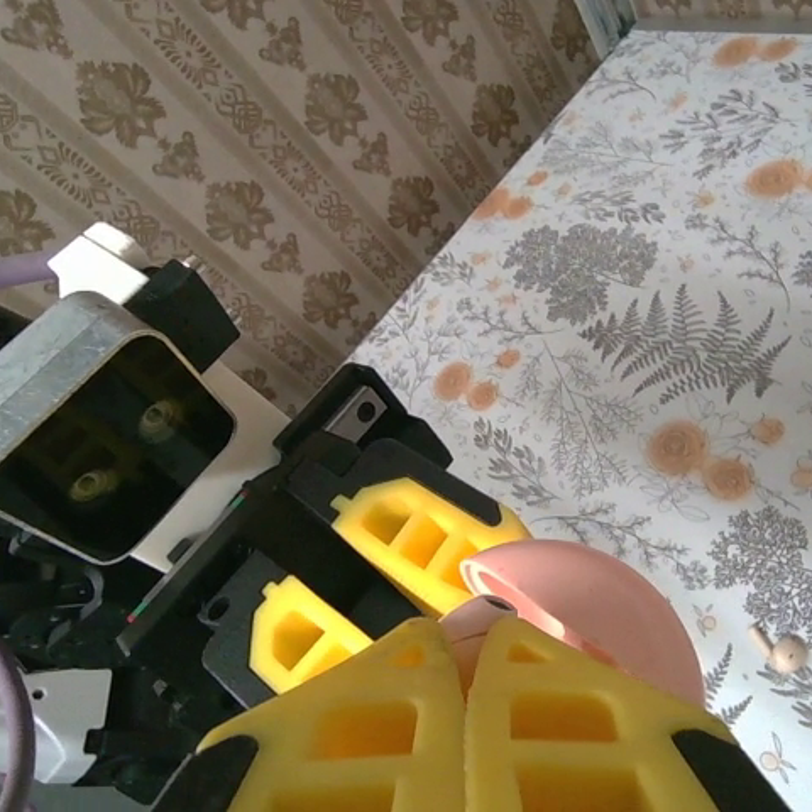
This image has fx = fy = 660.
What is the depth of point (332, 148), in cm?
66.7
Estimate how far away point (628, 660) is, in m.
0.101
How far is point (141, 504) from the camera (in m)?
0.137
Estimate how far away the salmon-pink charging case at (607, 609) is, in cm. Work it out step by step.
True span ≈ 3.7 cm
Endpoints: (489, 548), (696, 655)
Span in the image = sqrt((696 - 489)^2 + (655 - 548)^2) = 233 px
Depth = focal length * true span / span in the image = 660 * 3.7 / 233 = 10.5 cm
